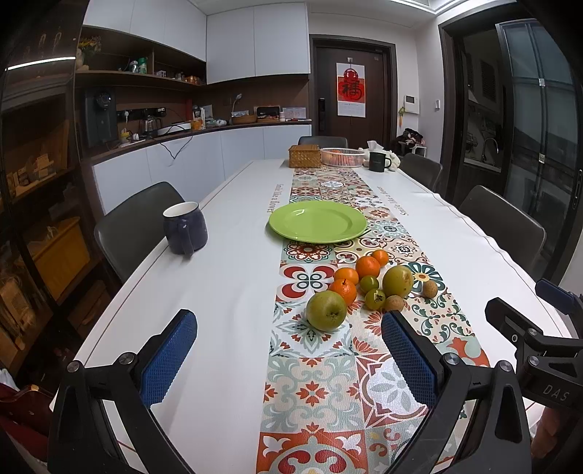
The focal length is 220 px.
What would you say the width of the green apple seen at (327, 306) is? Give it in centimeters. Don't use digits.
five centimetres

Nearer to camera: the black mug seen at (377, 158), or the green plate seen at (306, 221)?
the green plate

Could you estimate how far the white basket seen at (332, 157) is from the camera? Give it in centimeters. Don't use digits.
one hundred eight centimetres

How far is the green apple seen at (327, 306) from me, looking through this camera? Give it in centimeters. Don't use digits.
twenty-five centimetres

